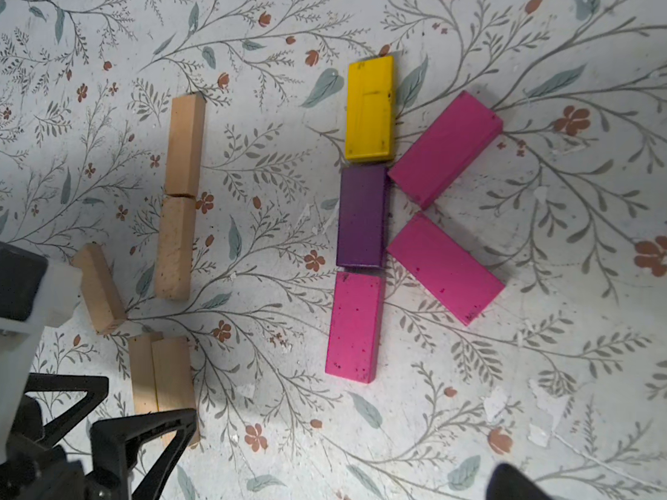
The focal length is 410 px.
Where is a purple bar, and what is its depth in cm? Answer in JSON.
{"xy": [364, 178], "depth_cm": 25.5}
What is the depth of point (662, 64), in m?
0.204
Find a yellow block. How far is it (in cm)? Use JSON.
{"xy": [372, 74], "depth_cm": 25.8}
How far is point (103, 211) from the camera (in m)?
0.382
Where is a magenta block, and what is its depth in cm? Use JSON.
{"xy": [465, 127], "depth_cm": 23.1}
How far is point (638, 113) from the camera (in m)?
0.207
